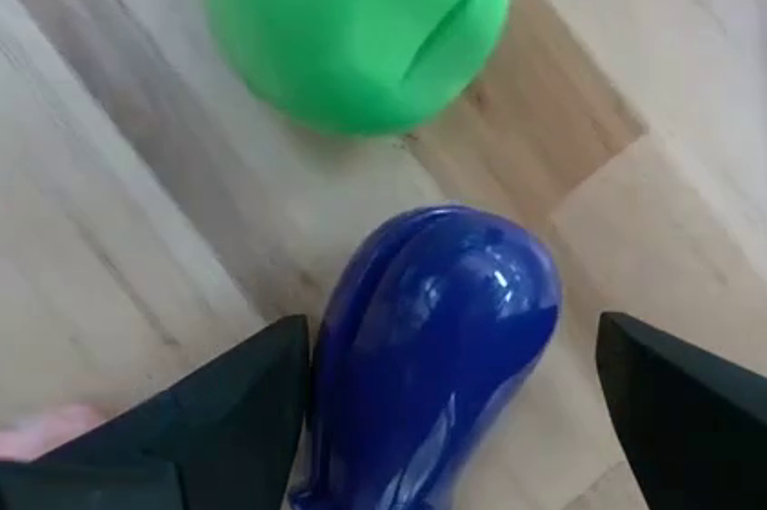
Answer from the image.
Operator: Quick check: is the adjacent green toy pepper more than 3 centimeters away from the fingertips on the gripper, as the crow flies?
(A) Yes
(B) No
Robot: A
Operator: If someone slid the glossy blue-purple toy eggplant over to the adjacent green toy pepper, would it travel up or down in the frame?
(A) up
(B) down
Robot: A
